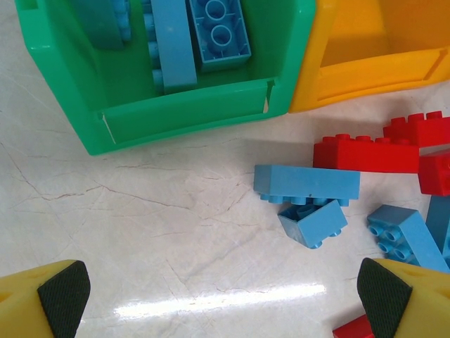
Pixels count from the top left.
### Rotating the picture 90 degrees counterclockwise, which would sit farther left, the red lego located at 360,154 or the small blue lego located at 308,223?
the red lego

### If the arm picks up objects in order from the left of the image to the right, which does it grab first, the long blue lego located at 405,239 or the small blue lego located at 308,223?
the small blue lego

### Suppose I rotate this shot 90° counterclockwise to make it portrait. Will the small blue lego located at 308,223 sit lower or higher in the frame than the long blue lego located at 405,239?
lower

